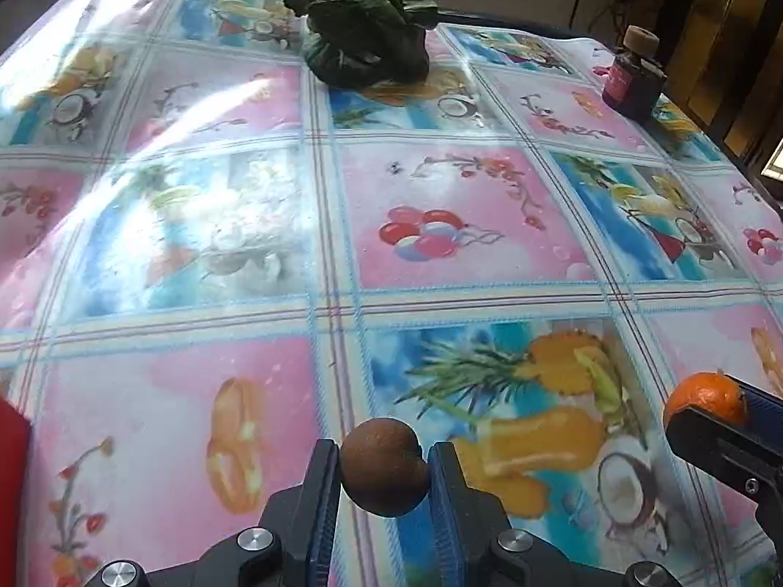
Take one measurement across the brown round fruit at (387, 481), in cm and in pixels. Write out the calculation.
Actual size ≈ 2.7 cm
Endpoints: (364, 421), (400, 515)
Size in pixels = sqrt((400 - 364)^2 + (515 - 421)^2) = 101 px
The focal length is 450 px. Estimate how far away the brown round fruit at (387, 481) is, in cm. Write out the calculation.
Depth = focal length * actual size / size in pixels = 450 * 2.7 / 101 = 12.0 cm
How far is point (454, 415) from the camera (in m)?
0.176
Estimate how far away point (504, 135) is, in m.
0.295
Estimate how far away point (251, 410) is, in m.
0.169
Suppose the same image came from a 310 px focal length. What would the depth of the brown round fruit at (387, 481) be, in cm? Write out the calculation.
Depth = focal length * actual size / size in pixels = 310 * 2.7 / 101 = 8.3 cm
